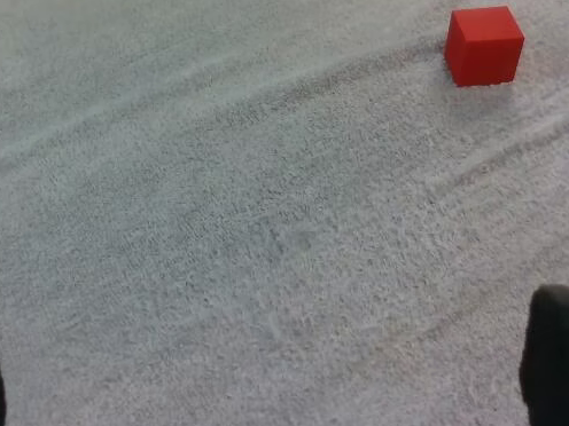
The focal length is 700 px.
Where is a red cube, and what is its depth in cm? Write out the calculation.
Pixel: (485, 38)
Edges: (482, 8), (487, 84)
Span in the image = sqrt((487 - 482)**2 + (84 - 8)**2) = 76 px
Physical span ~ 5.1 cm
Distance = focal length * physical span / span in the image = 700 * 5.1 / 76 = 47.0 cm
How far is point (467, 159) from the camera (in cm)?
42.3
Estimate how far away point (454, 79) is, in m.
0.474
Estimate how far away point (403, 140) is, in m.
0.440
